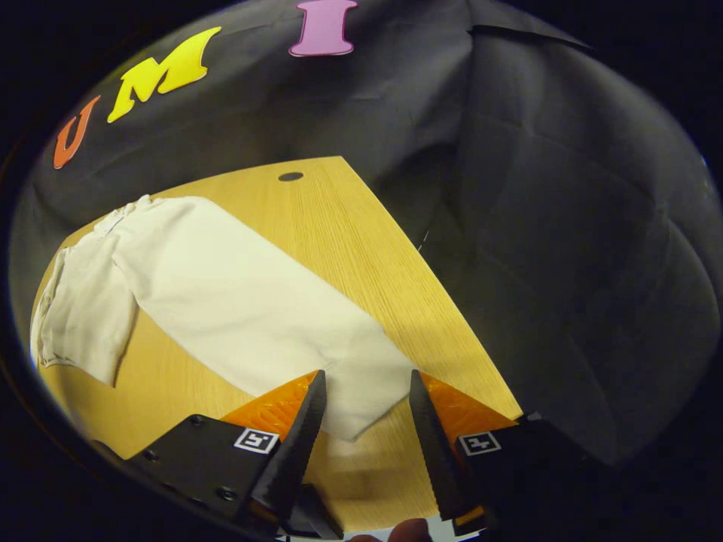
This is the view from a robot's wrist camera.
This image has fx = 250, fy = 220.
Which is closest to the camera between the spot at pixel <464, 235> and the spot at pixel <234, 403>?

The spot at pixel <234, 403> is closest.

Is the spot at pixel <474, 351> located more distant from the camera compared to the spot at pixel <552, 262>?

No.

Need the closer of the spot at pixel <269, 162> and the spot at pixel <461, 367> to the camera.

The spot at pixel <461, 367> is closest.

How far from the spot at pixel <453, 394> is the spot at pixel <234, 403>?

That's roughly 0.155 m.

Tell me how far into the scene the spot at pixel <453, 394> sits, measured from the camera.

Its depth is about 0.104 m.

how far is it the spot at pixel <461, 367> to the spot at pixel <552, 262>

About 0.418 m.

